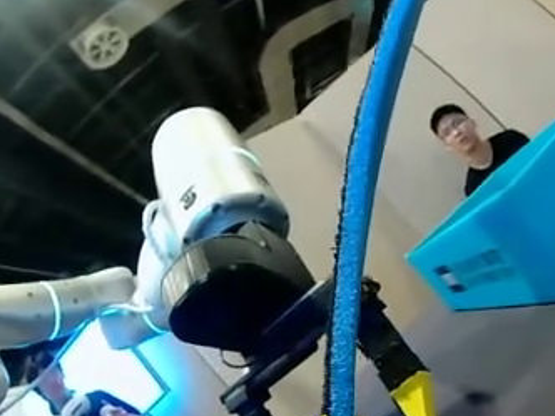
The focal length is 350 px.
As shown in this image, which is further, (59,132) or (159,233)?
(59,132)

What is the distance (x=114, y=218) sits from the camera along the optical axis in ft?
17.06

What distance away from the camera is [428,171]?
1.80m

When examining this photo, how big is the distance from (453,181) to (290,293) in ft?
5.98

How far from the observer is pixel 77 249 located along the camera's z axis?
4.98m

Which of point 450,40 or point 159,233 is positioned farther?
point 450,40

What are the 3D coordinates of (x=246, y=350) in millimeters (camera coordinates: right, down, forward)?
(-23, 93, 221)

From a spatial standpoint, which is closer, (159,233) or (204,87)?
(159,233)

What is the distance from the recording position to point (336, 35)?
5042 millimetres

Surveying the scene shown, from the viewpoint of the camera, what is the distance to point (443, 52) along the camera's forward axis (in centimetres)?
178.3

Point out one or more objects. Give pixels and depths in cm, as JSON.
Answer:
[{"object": "insole", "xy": [365, 179], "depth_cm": 8.2}]

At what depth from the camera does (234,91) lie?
5039mm

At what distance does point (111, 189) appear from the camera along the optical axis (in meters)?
4.88

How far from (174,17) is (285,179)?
3105 mm

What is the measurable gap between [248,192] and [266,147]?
171.3 cm

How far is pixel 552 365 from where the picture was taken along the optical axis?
0.683 ft

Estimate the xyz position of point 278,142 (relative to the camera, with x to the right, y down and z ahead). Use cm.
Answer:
(-0.3, -37.0, 197.6)

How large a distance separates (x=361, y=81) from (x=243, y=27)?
2.99m
